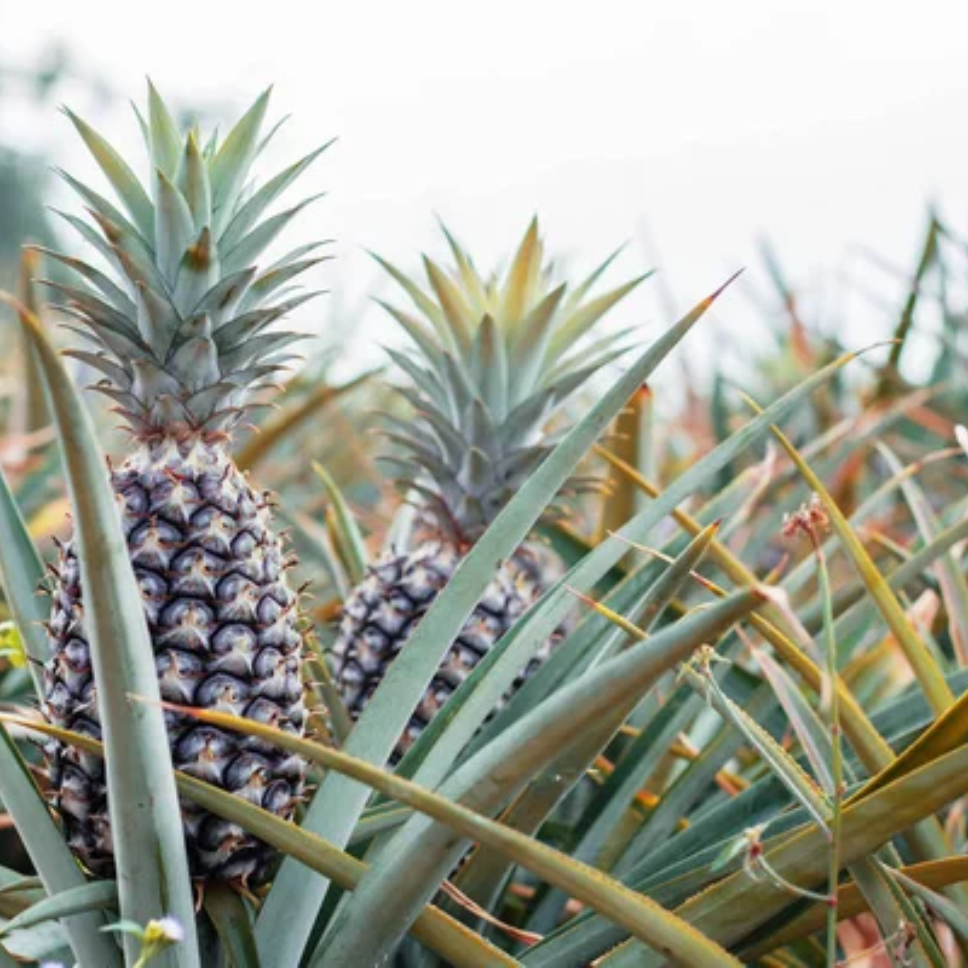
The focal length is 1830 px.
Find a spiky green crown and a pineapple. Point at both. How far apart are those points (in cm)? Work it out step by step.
Spiky green crown: pixel (185, 274), depth ≈ 76.1 cm
Pineapple: pixel (189, 480), depth ≈ 76.6 cm
Gap in the image plane ≈ 8.6 cm
Depth gap = 76.6 − 76.1 = 0.5 cm
Distance = √(gap in the image plane² + depth gap²) = √(8.6² + 0.5²) = 8.6 cm
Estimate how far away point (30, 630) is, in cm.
82.6
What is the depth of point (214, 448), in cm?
78.6
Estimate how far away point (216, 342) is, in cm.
78.2
